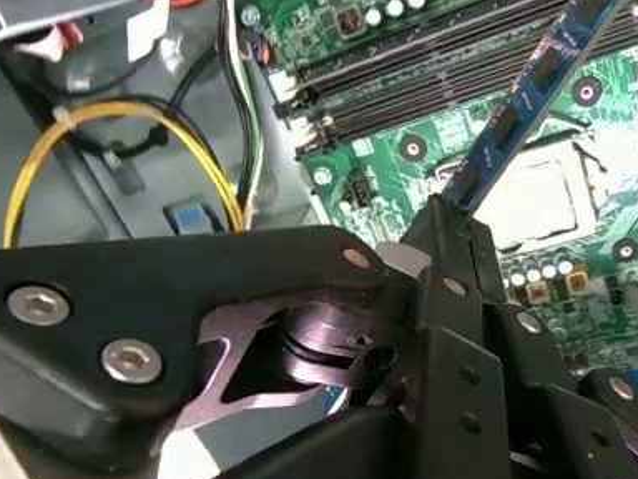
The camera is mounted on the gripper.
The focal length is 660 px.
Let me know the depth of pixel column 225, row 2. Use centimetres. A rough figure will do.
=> 27 centimetres
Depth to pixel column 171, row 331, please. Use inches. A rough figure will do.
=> 3 inches
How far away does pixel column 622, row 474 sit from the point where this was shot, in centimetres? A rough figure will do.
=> 8 centimetres
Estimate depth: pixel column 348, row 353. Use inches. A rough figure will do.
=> 4 inches
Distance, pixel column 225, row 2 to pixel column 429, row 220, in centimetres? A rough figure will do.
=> 16 centimetres
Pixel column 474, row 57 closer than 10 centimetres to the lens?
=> No
